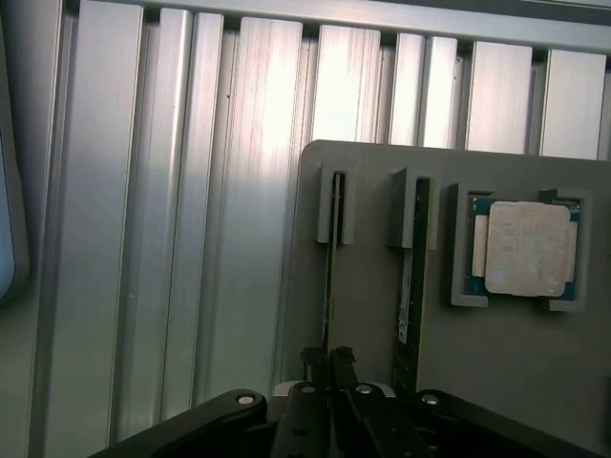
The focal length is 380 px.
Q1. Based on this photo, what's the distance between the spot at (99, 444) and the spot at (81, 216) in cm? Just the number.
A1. 11.4

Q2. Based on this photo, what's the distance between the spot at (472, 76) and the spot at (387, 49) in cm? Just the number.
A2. 4.6

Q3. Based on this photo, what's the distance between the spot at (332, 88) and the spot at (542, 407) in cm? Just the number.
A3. 19.1

